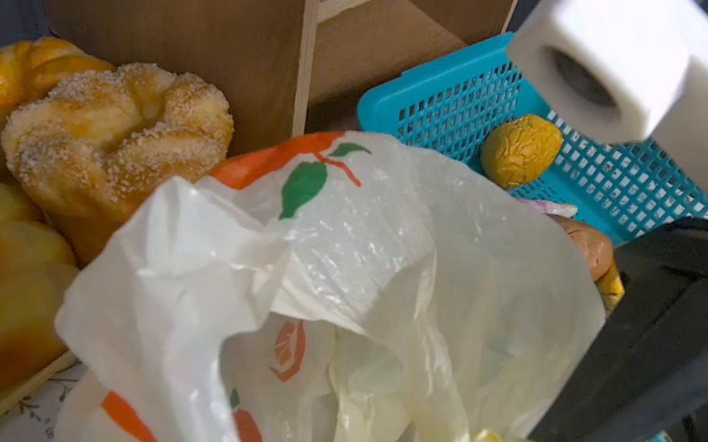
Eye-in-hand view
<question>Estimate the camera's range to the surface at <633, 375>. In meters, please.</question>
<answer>about 0.11 m</answer>
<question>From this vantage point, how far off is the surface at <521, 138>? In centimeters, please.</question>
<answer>about 47 cm</answer>
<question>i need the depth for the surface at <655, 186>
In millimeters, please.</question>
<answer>about 457 mm</answer>
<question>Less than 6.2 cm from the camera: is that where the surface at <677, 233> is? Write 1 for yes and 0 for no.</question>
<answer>0</answer>
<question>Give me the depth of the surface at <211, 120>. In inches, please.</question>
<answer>about 14 in</answer>
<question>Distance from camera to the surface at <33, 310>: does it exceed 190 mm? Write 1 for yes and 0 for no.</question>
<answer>1</answer>
